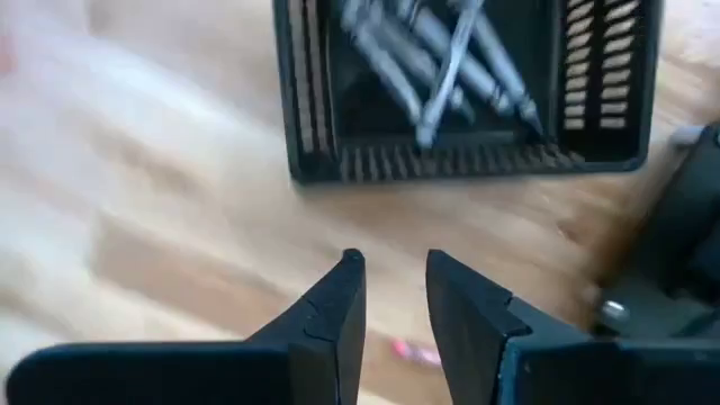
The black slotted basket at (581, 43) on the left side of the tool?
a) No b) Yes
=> a) No
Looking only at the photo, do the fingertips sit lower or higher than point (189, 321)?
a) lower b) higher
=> b) higher
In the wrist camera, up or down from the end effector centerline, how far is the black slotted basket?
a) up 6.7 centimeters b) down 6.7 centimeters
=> a) up 6.7 centimeters
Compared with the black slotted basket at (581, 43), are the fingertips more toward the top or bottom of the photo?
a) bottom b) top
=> a) bottom
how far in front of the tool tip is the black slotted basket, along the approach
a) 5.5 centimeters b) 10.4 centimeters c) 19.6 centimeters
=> b) 10.4 centimeters
